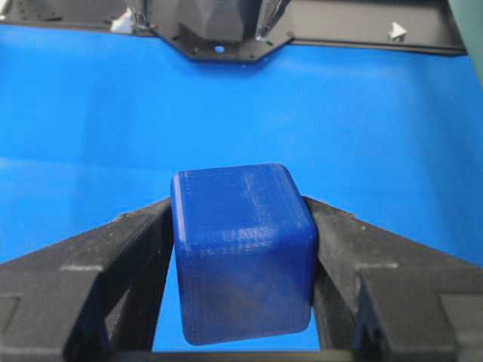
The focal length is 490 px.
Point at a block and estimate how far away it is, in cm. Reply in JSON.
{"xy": [240, 257], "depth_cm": 11.2}
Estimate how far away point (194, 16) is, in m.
0.649
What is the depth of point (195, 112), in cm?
60.5
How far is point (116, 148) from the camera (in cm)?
56.0
